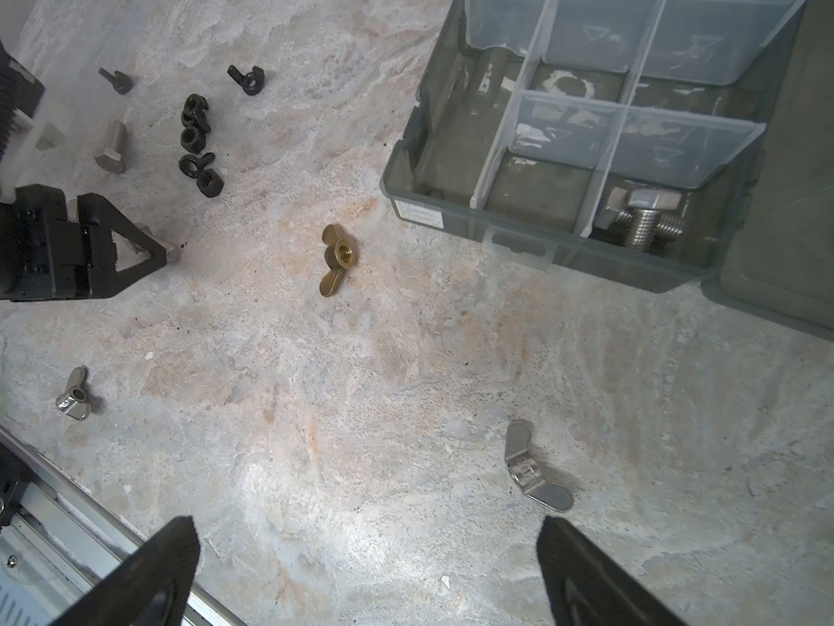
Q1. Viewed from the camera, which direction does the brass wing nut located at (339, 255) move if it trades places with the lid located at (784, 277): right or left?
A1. right

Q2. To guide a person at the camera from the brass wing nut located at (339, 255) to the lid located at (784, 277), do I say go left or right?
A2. right

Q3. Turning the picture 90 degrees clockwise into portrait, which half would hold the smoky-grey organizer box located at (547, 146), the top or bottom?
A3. bottom

